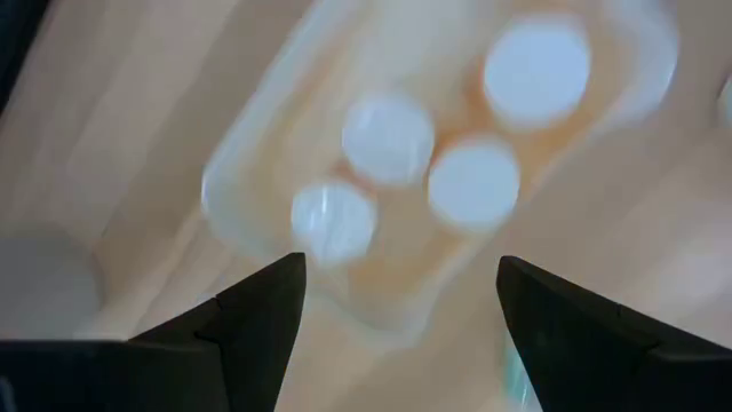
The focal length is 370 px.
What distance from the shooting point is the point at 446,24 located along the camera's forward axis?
0.221 metres

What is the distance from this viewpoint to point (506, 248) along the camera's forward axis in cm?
26.1

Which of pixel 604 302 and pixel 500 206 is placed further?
pixel 500 206

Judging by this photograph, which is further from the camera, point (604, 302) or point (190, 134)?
point (190, 134)

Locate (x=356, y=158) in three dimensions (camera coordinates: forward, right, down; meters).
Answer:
(0.180, -0.006, -0.025)

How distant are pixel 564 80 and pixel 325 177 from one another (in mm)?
117

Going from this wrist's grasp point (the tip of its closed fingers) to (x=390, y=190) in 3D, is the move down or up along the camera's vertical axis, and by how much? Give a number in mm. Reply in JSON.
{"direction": "up", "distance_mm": 29}

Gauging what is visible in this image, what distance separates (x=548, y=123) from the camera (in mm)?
169

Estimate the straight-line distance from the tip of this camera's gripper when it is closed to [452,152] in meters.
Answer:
0.084

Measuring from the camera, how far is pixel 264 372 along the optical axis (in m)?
0.075

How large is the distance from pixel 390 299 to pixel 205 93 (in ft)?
0.645

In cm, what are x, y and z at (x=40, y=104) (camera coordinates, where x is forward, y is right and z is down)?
(26.1, -23.4, -7.5)

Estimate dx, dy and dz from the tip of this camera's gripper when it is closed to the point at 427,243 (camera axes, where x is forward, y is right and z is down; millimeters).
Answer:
(155, 31, 5)

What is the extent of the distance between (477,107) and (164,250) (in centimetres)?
25.3

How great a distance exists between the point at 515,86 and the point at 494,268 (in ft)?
0.471

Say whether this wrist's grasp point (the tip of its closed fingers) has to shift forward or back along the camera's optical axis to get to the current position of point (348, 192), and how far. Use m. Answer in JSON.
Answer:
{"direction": "forward", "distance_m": 0.074}

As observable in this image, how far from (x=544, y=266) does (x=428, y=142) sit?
5.88 inches

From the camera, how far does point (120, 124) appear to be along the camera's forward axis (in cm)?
26.1

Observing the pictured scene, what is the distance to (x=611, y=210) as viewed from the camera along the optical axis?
0.246 metres

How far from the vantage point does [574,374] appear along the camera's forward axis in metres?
0.072

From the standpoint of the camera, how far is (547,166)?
0.191m

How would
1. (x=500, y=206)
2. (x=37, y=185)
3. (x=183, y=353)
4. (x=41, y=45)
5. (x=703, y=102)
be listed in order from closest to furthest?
1. (x=183, y=353)
2. (x=500, y=206)
3. (x=703, y=102)
4. (x=41, y=45)
5. (x=37, y=185)

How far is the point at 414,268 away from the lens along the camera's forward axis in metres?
0.271

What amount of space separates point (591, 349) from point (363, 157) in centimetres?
13.1

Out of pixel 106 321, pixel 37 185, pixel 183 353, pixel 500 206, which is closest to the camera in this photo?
pixel 183 353

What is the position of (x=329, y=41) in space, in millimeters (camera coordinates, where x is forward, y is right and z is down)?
(229, -24, -104)
